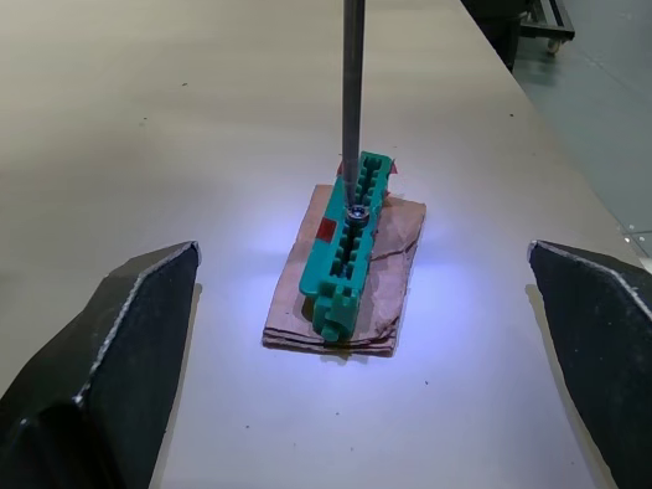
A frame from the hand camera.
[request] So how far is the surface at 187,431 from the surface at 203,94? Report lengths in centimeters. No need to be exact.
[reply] Roughly 12 cm
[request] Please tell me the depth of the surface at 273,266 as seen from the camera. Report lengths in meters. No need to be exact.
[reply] Roughly 0.12 m
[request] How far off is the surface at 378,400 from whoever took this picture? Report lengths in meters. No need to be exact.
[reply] Roughly 0.09 m
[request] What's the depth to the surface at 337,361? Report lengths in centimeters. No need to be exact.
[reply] Roughly 10 cm
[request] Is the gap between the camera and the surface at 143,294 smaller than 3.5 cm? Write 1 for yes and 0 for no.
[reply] 0
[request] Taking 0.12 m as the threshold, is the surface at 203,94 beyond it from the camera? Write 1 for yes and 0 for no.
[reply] 1
